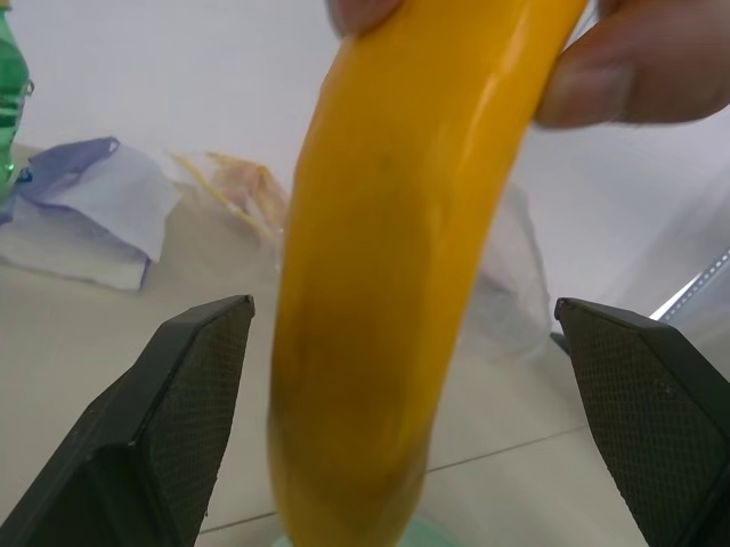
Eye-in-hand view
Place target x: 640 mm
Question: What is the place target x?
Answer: The place target x is 640 mm.

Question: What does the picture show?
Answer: A hand holds a long, smooth yellow object that looks like a banana between two black gripper fingers.

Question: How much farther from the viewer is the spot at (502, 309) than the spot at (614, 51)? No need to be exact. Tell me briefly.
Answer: 48 cm.

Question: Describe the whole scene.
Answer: A long, curved yellow object is held from above by someone's fingers, close to the camera, with a dark gripper finger on either side. Behind it, a crumpled white and bluish sheet and some clear plastic lie on a pale surface near a white wall. Part of a green bottle shows at the left edge.

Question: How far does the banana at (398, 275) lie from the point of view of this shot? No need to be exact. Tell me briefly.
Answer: Roughly 7 cm.

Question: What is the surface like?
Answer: It is a pale, light-coloured surface with thin dark seam lines.

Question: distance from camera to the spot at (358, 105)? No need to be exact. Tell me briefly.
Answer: 7 cm or so.

